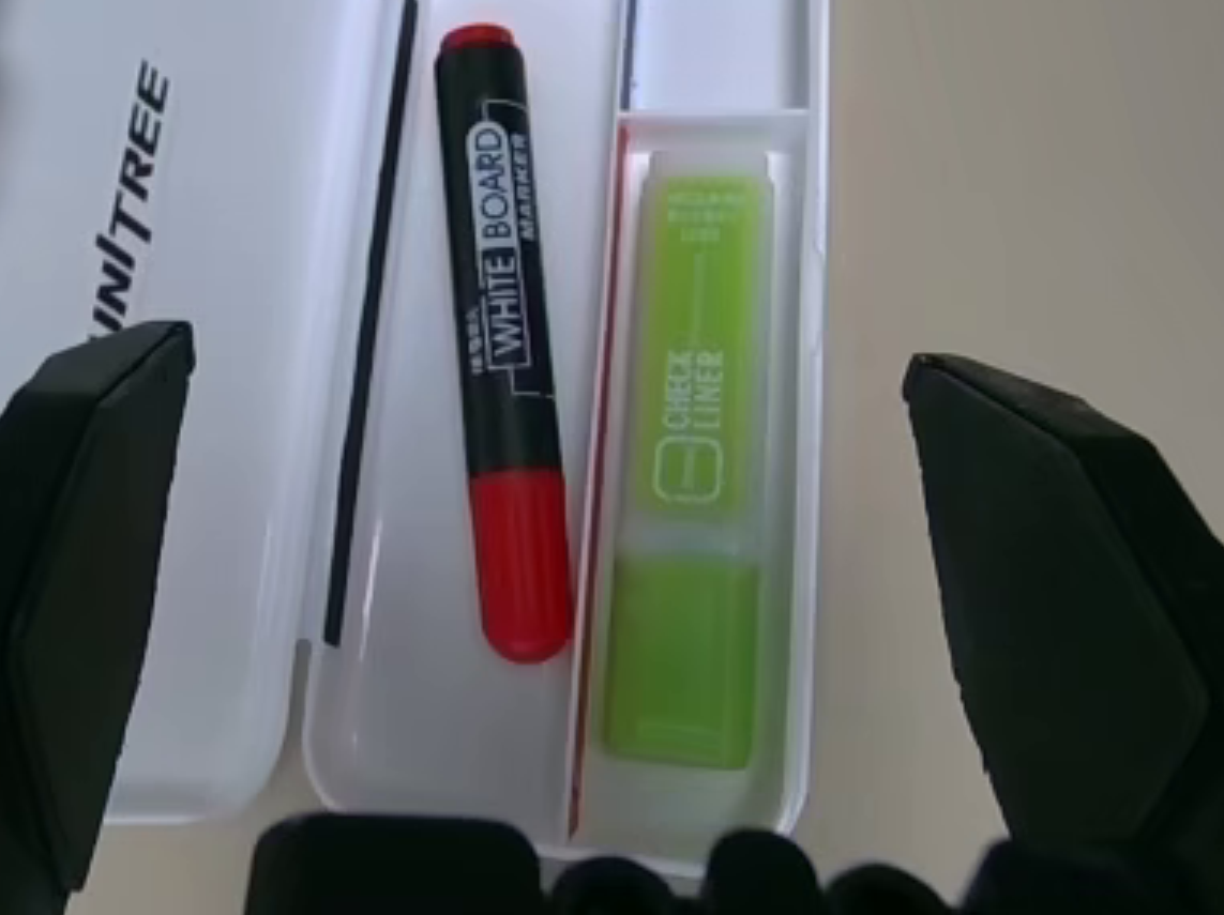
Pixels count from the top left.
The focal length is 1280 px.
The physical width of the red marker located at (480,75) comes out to 1.6 cm.
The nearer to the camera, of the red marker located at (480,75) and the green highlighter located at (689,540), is the green highlighter.
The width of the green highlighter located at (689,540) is 2.3 cm.
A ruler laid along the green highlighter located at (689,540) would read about 11.2 cm.
